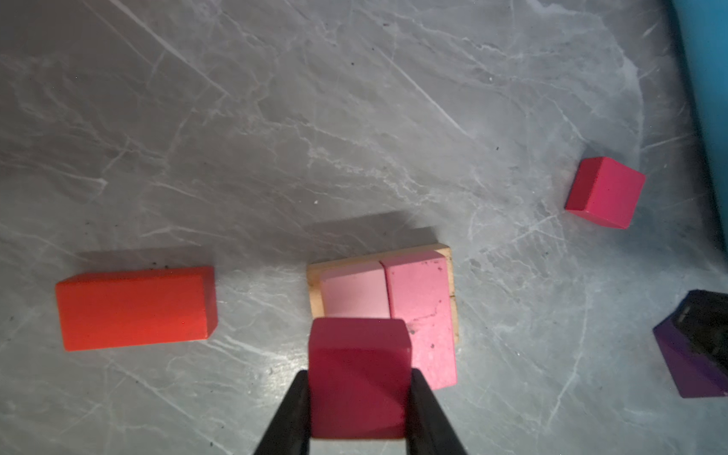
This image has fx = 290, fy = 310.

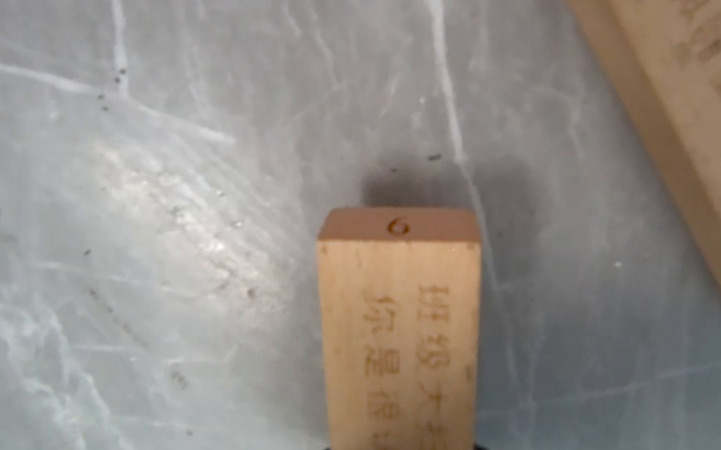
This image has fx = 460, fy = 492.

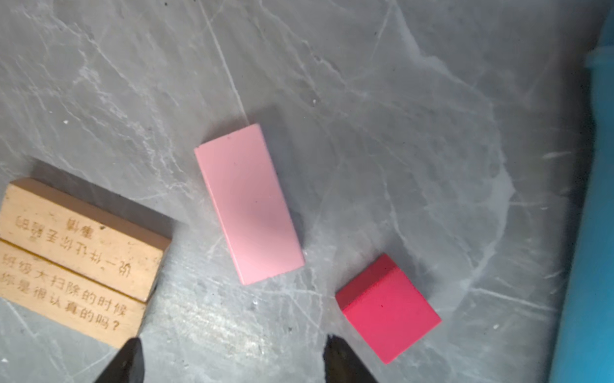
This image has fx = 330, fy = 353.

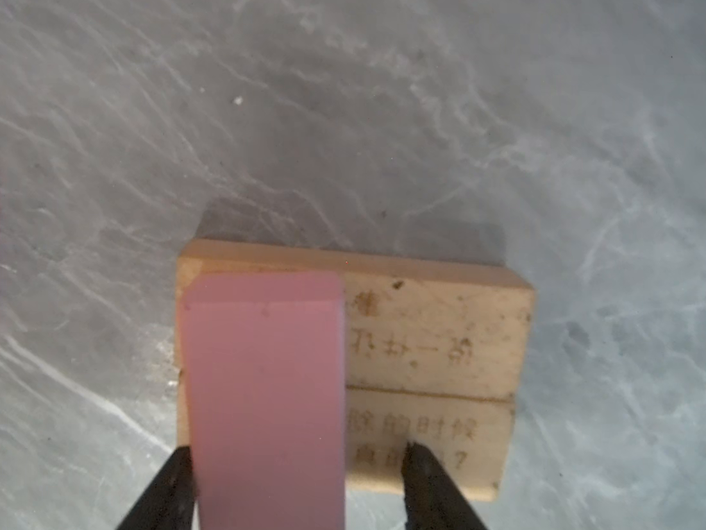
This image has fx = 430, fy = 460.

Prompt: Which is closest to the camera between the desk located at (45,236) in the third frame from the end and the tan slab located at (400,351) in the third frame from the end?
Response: tan slab

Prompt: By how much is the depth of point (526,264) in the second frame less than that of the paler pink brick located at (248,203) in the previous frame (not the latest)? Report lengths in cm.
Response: 4.6

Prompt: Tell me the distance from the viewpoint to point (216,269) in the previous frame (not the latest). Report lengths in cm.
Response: 15.6

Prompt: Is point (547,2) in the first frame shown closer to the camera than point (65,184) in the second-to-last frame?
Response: No

